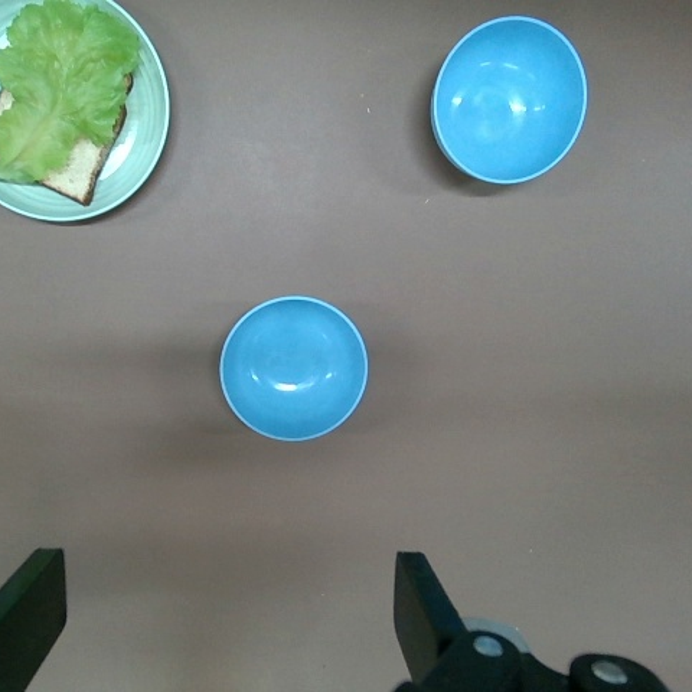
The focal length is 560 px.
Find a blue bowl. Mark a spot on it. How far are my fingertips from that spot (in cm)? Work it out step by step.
Where the fingertips would meet: pixel (233, 563), depth ≈ 16.4 cm
Blue bowl: pixel (509, 104), depth ≈ 51.1 cm
Forward = object depth - fingertip depth = 51.1 - 16.4 = 34.7 cm
Right of the fingertips ≈ 23.3 cm
Down from the fingertips ≈ -29.1 cm
Straight-line distance = √(forward² + right² + down²) = √(34.7² + 23.3² + (-29.1)²) = 50.9 cm
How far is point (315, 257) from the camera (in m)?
0.536
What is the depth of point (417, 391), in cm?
56.8
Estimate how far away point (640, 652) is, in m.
0.643
